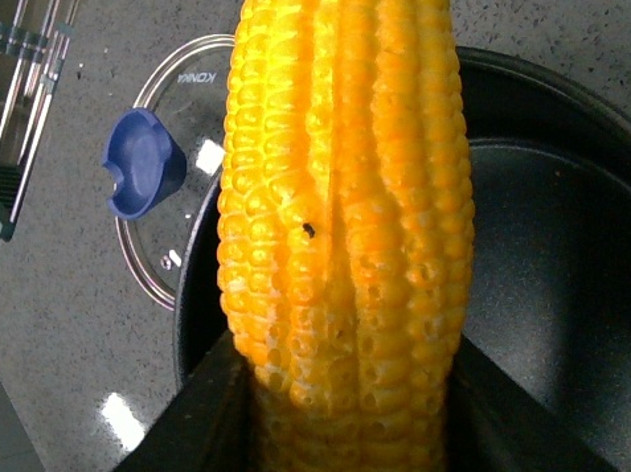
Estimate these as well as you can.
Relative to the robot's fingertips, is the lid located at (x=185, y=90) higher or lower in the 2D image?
higher
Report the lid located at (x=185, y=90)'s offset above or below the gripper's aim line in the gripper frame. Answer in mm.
down: 35 mm
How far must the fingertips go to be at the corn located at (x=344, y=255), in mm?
28 mm
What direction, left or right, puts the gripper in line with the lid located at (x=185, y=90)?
left
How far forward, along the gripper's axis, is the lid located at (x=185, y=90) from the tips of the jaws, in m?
0.26 m
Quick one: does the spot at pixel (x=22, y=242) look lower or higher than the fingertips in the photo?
higher
